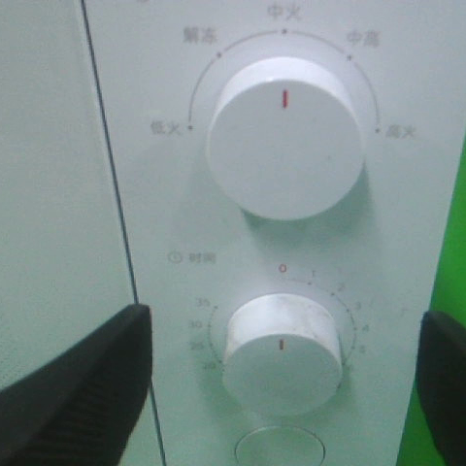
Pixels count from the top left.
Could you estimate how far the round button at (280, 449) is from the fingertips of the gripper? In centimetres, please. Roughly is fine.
9 cm.
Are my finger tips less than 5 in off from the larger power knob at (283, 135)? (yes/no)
Yes.
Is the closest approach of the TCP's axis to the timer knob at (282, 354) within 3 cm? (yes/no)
Yes.
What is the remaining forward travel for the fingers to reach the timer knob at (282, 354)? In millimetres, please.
17 mm.
